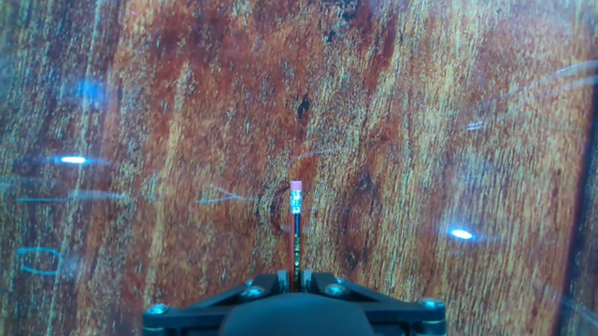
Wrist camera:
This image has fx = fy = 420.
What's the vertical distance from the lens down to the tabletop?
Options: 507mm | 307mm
307mm
